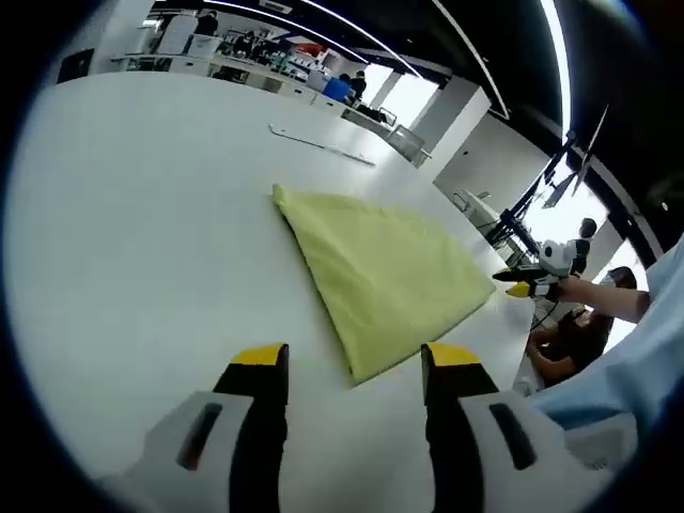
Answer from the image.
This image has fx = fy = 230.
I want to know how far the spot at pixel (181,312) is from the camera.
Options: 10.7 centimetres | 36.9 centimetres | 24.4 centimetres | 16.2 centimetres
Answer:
10.7 centimetres
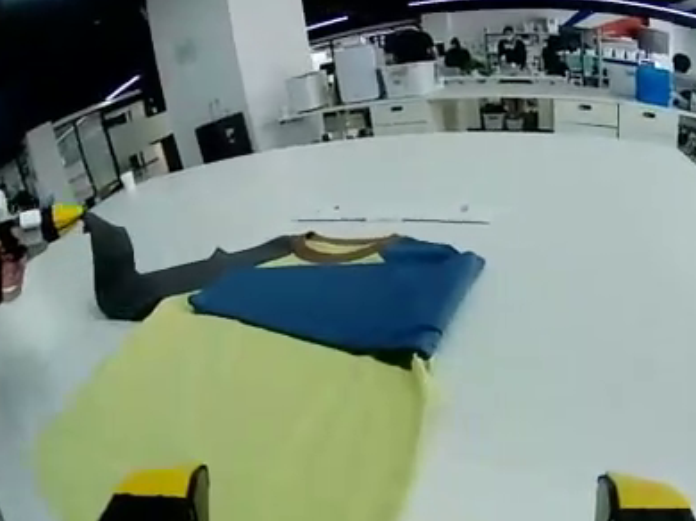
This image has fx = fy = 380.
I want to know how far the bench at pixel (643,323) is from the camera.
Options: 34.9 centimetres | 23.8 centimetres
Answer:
23.8 centimetres
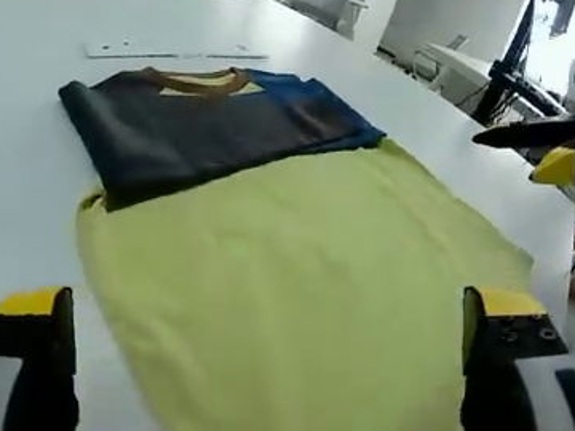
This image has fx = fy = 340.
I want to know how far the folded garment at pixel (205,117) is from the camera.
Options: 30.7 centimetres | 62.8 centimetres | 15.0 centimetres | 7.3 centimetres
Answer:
30.7 centimetres
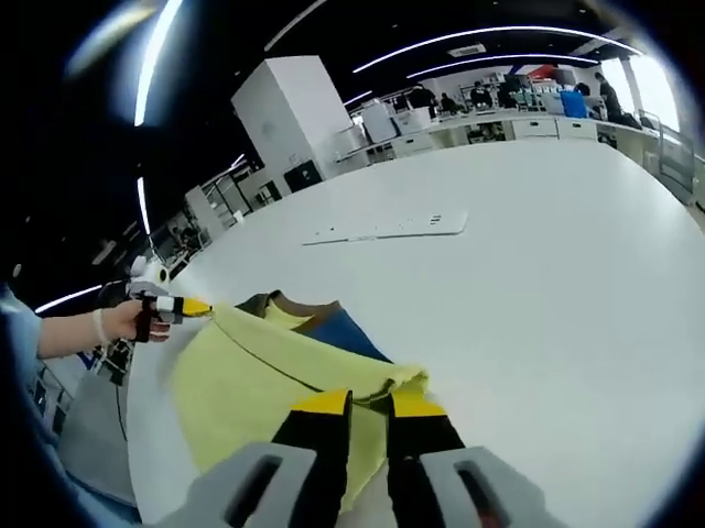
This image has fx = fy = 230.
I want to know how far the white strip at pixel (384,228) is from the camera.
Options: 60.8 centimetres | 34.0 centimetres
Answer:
34.0 centimetres
